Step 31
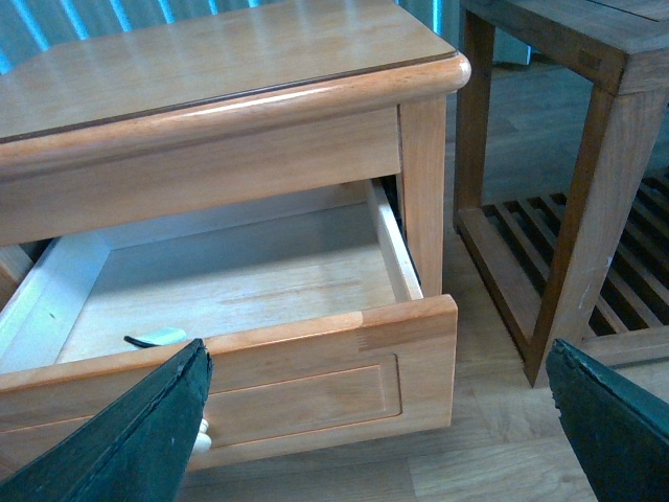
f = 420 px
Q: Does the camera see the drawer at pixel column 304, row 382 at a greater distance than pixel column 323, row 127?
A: No.
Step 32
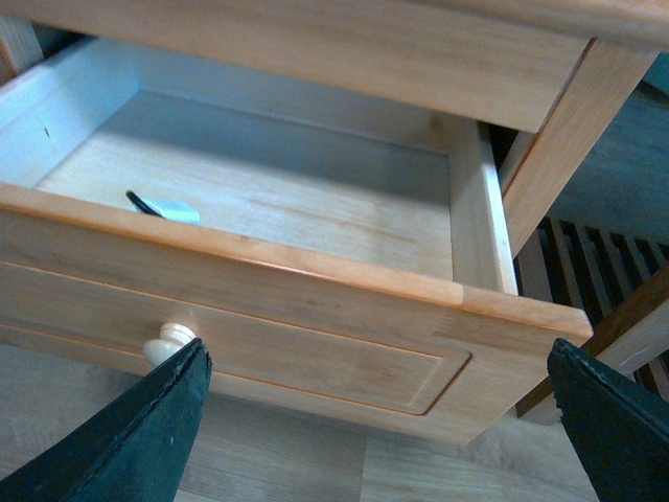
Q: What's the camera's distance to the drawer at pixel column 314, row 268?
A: Its depth is about 183 millimetres.
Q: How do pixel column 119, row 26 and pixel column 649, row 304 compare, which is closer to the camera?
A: Pixel column 119, row 26 is the nearer one.
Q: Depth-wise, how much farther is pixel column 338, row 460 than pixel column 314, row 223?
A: Looks like 162 millimetres.
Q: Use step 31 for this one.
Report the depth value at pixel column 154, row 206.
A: 365 millimetres from the camera.
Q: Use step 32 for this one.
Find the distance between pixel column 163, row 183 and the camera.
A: It's about 369 millimetres away.
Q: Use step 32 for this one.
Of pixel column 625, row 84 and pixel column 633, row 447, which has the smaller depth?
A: Pixel column 633, row 447.
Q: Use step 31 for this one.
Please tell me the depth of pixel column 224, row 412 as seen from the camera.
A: Roughly 299 millimetres from the viewpoint.
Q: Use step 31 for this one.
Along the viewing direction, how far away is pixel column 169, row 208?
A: Somewhere near 368 millimetres.
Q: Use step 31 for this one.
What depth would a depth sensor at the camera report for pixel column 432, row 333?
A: Around 267 millimetres.
